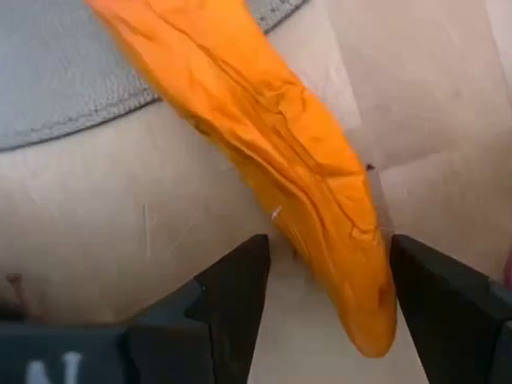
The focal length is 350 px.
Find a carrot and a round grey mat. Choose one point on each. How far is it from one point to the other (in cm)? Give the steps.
Carrot: at (282, 181), depth ≈ 8.6 cm
Round grey mat: at (59, 75), depth ≈ 10.4 cm
Difference across the image ≈ 7.7 cm
Depth difference = 10.4 - 8.6 = 1.8 cm
Distance = sqrt(difference across the image^2 + depth difference^2) = sqrt(7.7^2 + 1.8^2) = 7.9 cm
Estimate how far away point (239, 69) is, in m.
0.08
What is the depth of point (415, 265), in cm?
8.9
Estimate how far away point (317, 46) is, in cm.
10.6
